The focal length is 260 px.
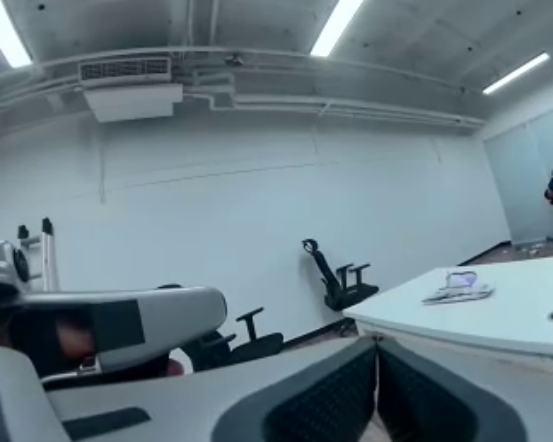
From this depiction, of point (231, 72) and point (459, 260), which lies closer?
point (231, 72)

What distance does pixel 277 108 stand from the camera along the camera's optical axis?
9.730 ft

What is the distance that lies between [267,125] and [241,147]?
47.3cm

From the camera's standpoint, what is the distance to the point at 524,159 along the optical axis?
10.289ft

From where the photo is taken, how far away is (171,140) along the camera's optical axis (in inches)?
123.78

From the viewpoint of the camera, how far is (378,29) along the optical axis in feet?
9.445

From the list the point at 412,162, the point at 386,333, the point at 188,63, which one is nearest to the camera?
the point at 386,333

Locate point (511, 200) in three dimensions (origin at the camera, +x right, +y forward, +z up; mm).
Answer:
(4407, 3539, 401)

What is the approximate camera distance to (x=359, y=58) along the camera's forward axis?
3287 mm

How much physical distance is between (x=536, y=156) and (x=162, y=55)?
18.535ft

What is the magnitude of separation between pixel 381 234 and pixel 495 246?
2719 millimetres

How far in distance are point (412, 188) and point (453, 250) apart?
125.8 centimetres

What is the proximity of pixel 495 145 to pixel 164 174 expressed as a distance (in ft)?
18.479

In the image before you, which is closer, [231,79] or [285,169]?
[231,79]

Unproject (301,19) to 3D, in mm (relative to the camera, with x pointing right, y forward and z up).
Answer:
(116, 2640, 2362)

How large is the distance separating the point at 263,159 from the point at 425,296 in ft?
9.173

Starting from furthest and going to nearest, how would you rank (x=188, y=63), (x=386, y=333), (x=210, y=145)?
(x=210, y=145) > (x=188, y=63) > (x=386, y=333)

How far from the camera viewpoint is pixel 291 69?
2.943 meters

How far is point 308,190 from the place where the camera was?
3300 mm

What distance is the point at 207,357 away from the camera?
1651mm

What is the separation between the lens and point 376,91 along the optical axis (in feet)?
11.744

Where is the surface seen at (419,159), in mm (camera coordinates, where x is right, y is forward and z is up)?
(2296, 3736, 1053)

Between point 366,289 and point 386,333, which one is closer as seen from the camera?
point 386,333
